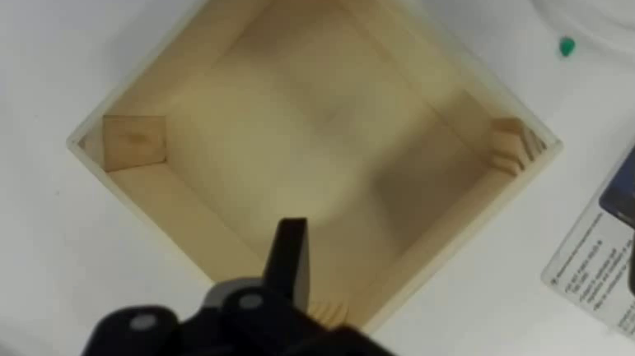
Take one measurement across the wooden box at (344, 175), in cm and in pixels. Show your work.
Real span ≈ 12.9 cm
Edges: (186, 17), (438, 268)
Span in pixels = √((438 - 186)² + (268 - 17)²) = 356 px
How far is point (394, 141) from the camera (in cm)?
27.2
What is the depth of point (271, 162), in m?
0.28
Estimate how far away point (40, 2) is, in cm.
27.8
